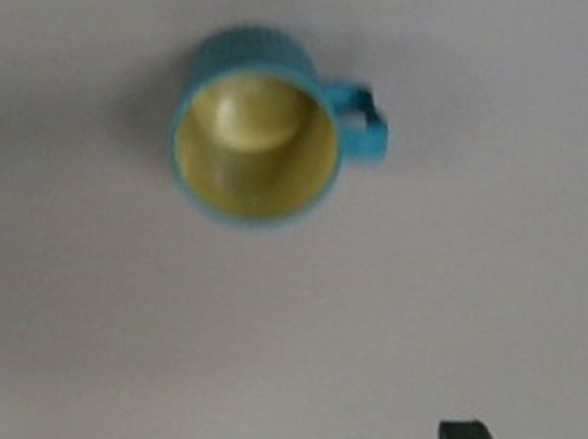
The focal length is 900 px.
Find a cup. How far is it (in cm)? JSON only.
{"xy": [266, 133], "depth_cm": 52.1}
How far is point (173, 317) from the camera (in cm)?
56.9
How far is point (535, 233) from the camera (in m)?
0.54
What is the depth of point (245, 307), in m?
0.57
